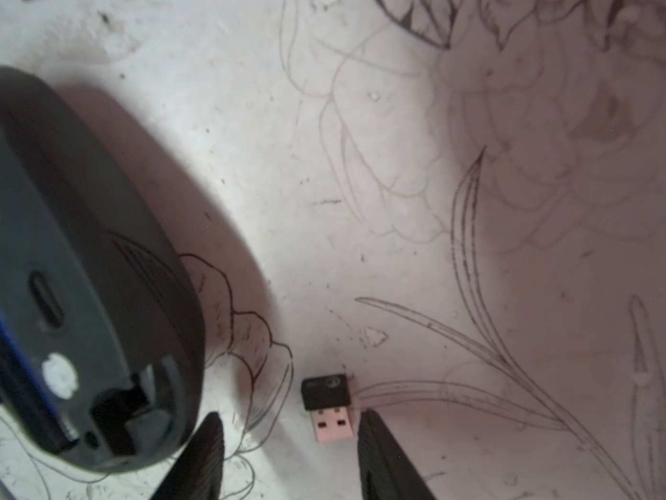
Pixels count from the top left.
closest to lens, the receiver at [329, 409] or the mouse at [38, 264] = The mouse
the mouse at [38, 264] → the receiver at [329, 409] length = 8.6 centimeters
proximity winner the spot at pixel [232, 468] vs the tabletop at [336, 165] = The tabletop at [336, 165]
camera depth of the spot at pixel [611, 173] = 9.0 centimeters
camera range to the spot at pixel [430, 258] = 9.3 centimeters
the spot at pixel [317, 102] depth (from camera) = 8.2 centimeters
